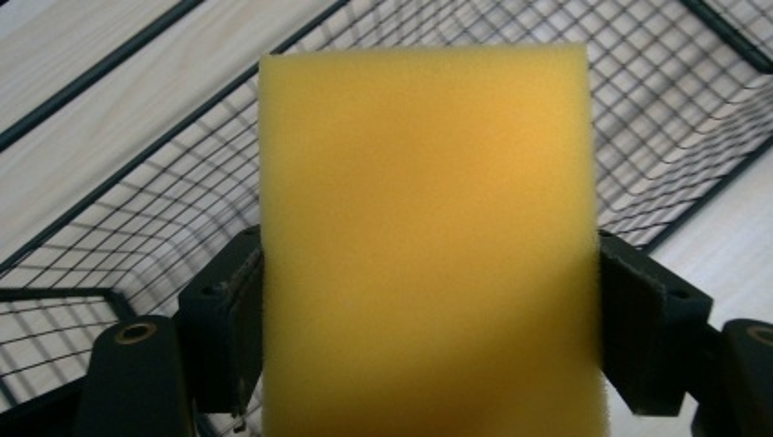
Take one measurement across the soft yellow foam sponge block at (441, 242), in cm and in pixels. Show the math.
True size ≈ 6.1 cm
Opposite edges: (265, 246), (595, 240)
Apparent size = √((595 - 265)² + (246 - 240)²) = 330 px
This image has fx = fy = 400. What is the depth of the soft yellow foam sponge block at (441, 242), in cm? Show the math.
Distance = focal length · true size / apparent size = 400 · 6.1 / 330 = 7.4 cm
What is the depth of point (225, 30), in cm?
24.2
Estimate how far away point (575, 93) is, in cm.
7.1
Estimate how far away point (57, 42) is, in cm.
24.6
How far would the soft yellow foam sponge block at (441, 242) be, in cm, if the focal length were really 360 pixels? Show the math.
Distance = focal length · true size / apparent size = 360 · 6.1 / 330 = 6.7 cm
